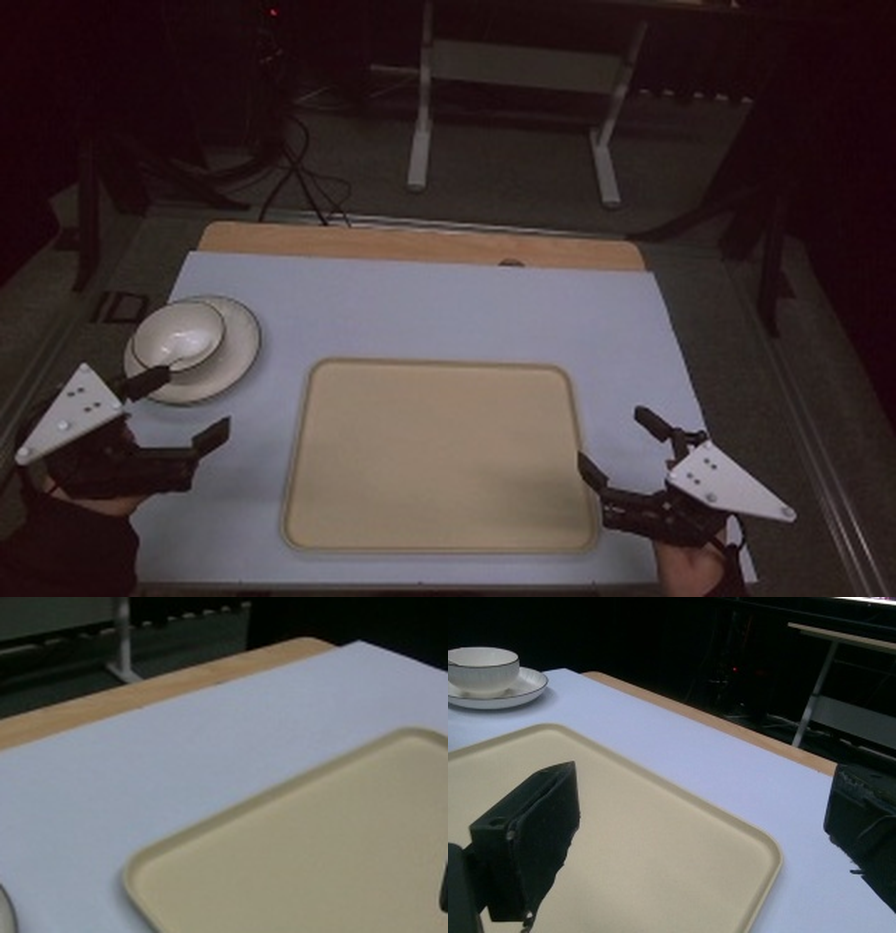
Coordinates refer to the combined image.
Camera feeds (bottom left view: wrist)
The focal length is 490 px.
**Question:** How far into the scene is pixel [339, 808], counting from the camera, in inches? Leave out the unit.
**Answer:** 16.6

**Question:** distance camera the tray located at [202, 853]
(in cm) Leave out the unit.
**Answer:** 36.1

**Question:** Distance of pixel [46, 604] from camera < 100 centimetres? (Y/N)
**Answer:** N.

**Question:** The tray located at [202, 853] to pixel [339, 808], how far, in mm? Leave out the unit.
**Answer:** 131

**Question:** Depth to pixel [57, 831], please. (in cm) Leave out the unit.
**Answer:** 36.9

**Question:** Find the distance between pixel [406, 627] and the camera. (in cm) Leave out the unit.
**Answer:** 118.4

